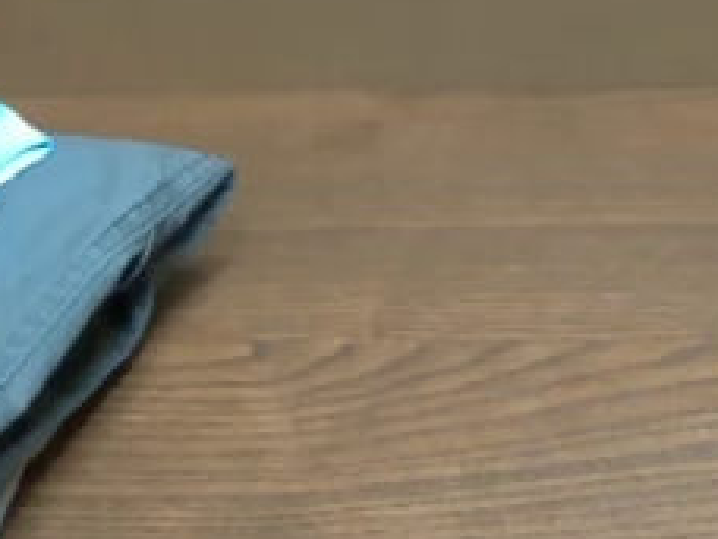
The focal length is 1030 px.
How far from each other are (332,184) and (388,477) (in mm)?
212

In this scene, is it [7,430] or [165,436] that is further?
[165,436]

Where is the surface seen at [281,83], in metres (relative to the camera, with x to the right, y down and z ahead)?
(-0.045, -0.113, 0.622)

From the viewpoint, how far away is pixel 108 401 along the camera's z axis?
391mm

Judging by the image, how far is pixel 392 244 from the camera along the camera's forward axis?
1.538ft

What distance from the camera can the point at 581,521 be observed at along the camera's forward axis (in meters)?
0.321

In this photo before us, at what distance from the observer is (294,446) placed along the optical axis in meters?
0.362

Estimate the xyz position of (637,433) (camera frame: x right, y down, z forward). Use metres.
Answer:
(0.098, 0.057, 0.353)

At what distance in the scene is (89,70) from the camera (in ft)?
2.070

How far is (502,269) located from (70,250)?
18.1cm

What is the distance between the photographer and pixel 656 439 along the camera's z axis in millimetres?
349

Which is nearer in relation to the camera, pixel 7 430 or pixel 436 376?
pixel 7 430

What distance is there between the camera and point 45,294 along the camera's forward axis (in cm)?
34.2

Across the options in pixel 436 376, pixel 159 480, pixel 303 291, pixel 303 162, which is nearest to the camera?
pixel 159 480

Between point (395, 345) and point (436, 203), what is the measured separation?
0.112 meters

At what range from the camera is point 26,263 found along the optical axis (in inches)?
14.08

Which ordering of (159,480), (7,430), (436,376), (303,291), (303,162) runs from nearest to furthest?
(7,430) → (159,480) → (436,376) → (303,291) → (303,162)

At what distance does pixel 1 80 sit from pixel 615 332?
424 millimetres

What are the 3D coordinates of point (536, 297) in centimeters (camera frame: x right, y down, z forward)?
(7.5, 1.2, 42.6)

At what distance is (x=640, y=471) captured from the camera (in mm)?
337

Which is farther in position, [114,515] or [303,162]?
[303,162]

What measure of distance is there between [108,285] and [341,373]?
0.094m

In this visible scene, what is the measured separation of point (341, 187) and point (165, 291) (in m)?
0.113
